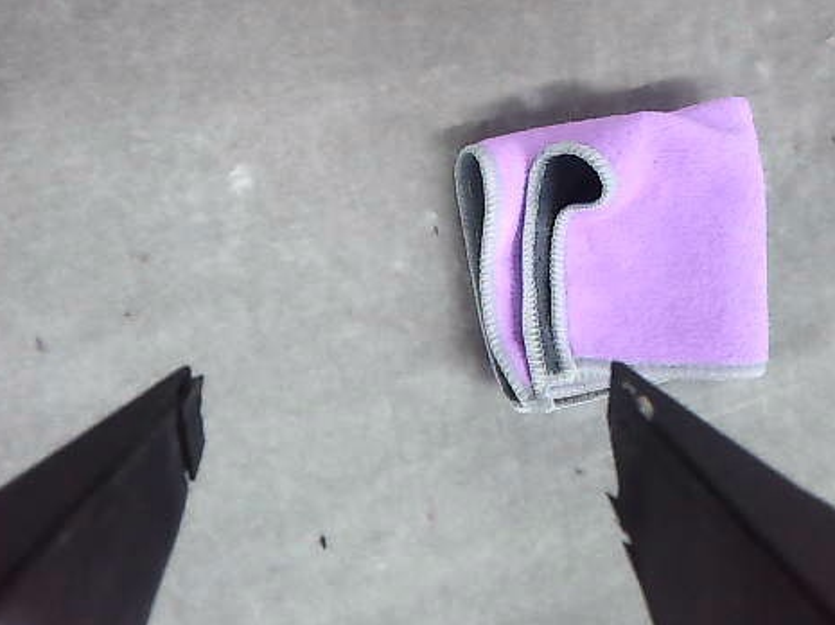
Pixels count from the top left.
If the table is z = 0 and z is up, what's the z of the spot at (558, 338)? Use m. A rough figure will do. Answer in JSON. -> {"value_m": 0.02}
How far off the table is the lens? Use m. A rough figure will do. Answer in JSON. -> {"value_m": 0.30}
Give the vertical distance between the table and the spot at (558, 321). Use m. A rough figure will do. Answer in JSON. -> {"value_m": 0.02}
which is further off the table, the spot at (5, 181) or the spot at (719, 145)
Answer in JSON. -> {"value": "spot at (719, 145)"}
